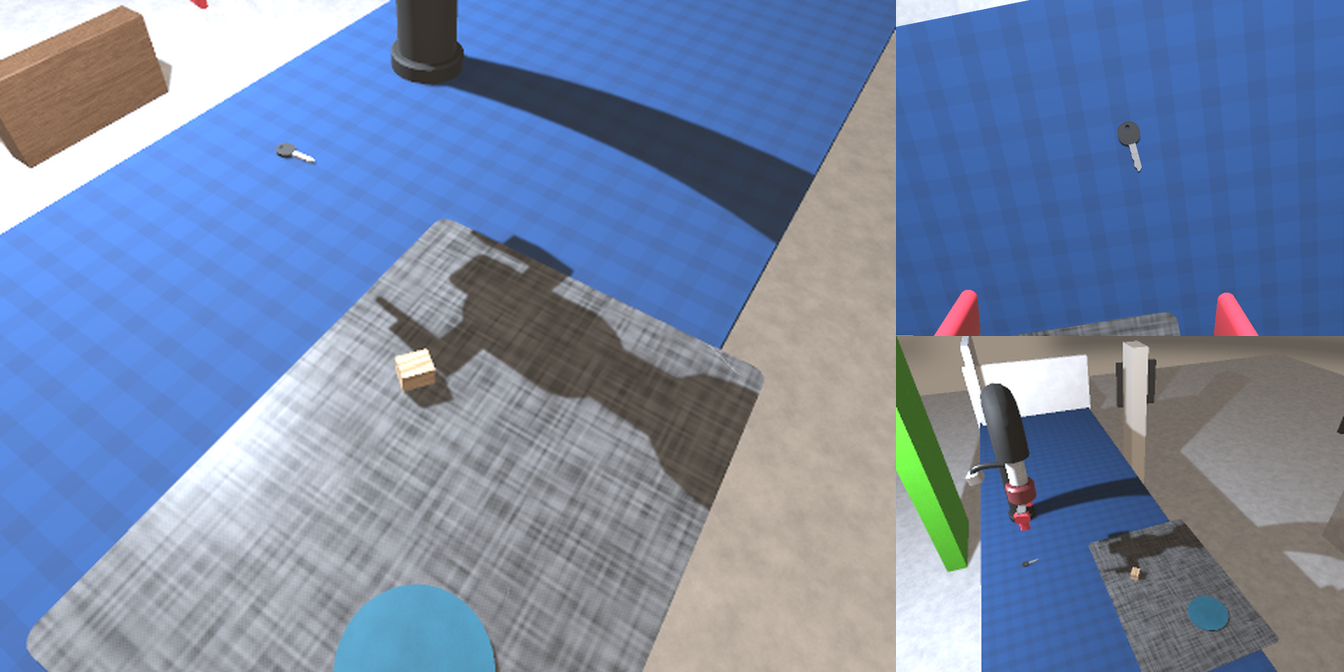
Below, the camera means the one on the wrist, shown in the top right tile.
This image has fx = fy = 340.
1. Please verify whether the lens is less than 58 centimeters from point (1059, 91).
Yes
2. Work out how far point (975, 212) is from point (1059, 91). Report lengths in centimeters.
About 14 centimeters
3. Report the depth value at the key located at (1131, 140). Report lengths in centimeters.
About 31 centimeters
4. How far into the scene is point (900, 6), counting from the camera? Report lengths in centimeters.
About 98 centimeters
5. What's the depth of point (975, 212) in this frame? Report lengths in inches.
About 13 inches
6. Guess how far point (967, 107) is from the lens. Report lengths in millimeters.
About 297 millimeters
